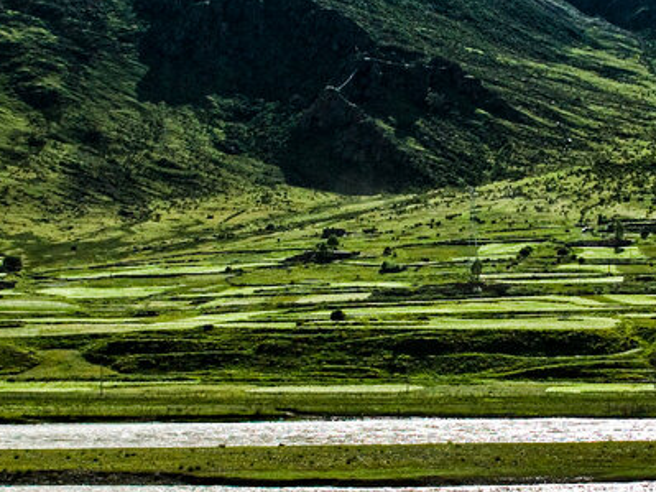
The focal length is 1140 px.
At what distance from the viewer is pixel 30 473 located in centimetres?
6344

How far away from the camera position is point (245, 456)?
65.8m

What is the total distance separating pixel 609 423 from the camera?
74.1 metres

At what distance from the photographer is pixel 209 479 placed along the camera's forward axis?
197 feet

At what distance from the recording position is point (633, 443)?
64.0 metres

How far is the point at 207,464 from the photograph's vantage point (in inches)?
2496

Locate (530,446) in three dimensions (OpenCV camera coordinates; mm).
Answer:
(11773, 11665, 65072)

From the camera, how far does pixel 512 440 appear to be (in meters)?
68.7

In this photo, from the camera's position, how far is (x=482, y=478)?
57.9 metres

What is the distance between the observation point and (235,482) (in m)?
59.3

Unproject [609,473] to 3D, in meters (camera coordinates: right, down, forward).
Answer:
(14.47, 11.69, 57.31)

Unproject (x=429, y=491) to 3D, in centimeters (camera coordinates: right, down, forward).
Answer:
(510, 1212, 5586)
